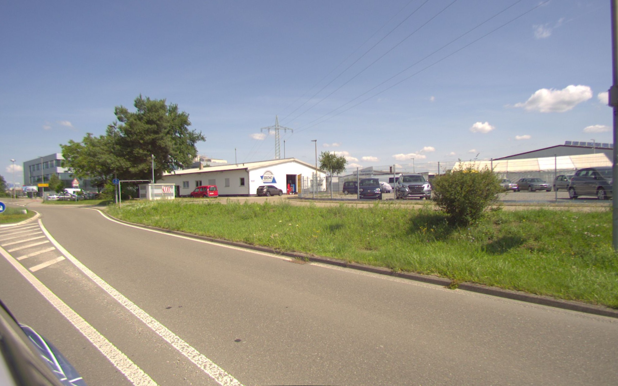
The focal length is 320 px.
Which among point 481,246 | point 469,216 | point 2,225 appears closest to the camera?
point 481,246

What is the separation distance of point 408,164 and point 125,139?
1182 inches

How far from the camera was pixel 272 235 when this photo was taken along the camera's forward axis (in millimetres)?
8764

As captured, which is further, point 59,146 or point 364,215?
point 59,146

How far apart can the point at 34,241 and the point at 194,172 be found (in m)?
49.5

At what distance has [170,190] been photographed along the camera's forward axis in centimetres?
2890

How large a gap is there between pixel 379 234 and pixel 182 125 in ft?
137

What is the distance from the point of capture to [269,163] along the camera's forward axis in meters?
50.8

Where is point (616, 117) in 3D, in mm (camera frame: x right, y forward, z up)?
(5049, 5189, 1176)

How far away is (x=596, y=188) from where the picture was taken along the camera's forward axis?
1348 cm

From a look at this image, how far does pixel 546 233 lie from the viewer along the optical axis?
638cm

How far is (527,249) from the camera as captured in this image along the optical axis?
590cm

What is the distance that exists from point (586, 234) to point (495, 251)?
5.84 ft

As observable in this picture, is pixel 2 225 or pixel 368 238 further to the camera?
pixel 2 225

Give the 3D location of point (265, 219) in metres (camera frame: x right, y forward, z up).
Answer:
(-1.30, 10.71, -0.88)

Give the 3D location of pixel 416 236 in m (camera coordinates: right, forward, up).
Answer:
(2.59, 7.39, -0.99)

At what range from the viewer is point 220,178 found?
167ft

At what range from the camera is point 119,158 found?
108 feet

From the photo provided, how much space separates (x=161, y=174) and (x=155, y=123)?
6.16 meters

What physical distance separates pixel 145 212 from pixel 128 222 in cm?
93

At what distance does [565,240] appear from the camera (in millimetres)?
6110

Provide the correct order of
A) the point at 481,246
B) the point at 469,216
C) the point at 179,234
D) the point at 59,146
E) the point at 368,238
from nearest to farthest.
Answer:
the point at 481,246
the point at 469,216
the point at 368,238
the point at 179,234
the point at 59,146
